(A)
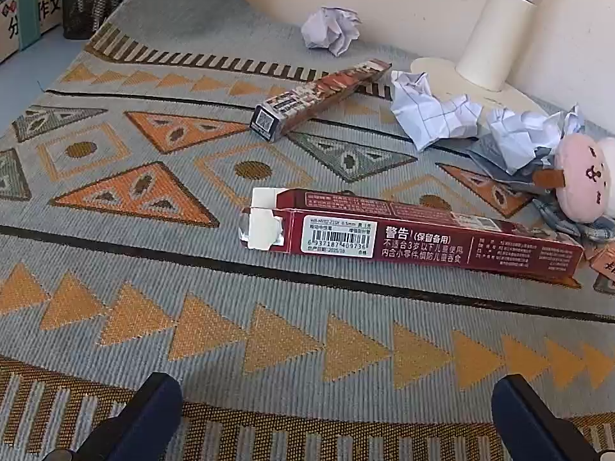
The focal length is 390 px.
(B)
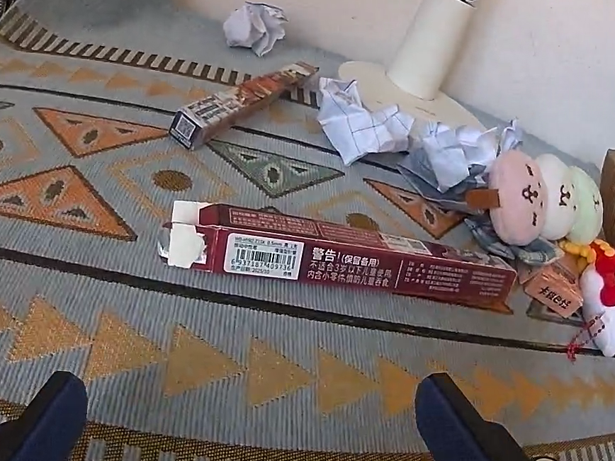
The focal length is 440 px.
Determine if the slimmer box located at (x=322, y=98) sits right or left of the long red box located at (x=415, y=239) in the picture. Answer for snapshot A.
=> left
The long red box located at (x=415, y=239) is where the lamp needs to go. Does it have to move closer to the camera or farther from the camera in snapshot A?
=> closer
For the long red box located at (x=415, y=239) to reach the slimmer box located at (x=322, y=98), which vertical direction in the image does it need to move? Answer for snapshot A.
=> up
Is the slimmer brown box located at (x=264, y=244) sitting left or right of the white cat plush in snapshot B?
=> left
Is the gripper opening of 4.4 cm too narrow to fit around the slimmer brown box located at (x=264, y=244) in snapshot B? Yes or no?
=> no
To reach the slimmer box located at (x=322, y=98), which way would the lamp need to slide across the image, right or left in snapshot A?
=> left
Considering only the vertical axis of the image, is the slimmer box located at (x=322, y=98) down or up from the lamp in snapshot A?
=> down
